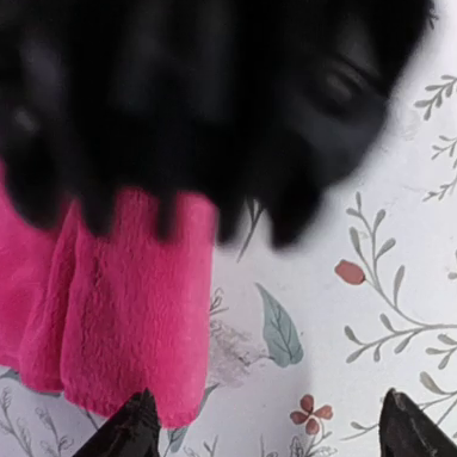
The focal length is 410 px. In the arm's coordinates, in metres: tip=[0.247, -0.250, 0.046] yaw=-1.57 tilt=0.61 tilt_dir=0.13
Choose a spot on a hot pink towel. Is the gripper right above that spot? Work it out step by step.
Hot pink towel: at (98, 321)
Where the gripper would land: (281, 372)
Error right in the image ≈ -0.051 m
Error up in the image ≈ 0.021 m
Image right, in the arm's axes = (cos(yaw), sin(yaw)) = (cos(-1.57), sin(-1.57)) = (0.001, -1.000)
Image up, in the arm's axes = (-sin(yaw), cos(yaw)) = (1.000, 0.001)
Move = error right · image right + error up · image up = -0.051 · (0.001, -1.000) + 0.021 · (1.000, 0.001) = (0.021, 0.051) m
Goal = tip + move = (0.247, -0.250) + (0.021, 0.051) = (0.268, -0.199) m
Length of the move = √(0.021² + 0.051²) = 0.055 m
Lined up (within 0.02 m)? 0.055 ≥ 0.02, so no
